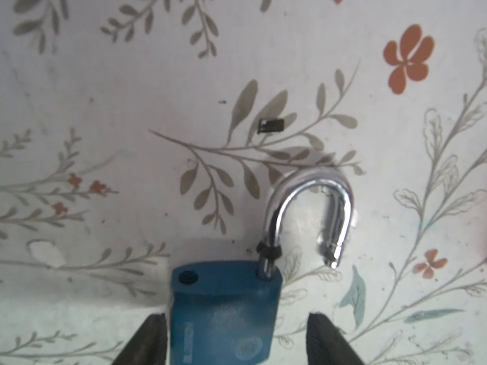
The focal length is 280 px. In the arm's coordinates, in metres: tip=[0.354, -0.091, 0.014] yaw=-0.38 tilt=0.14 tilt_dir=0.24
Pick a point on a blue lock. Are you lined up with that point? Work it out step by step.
Blue lock: pixel (225, 292)
Going straight down, the gripper lands at: (233, 330)
Gap right in the picture ≈ -0.004 m
Gap up in the picture ≈ 0.015 m
Picture right, in the arm's axes = (cos(yaw), sin(yaw)) = (cos(-0.38), sin(-0.38)) = (0.929, -0.371)
Picture up, in the arm's axes = (-sin(yaw), cos(yaw)) = (0.371, 0.929)
Move = gap right × picture right + gap up × picture up = -0.004 × (0.929, -0.371) + 0.015 × (0.371, 0.929) = (0.002, 0.015) m
Target = tip + move = (0.354, -0.091) + (0.002, 0.015) = (0.356, -0.076) m
Distance to move = √(0.002² + 0.015²) = 0.015 m
Lined up (within 0.02 m)? 0.015 < 0.02, so yes
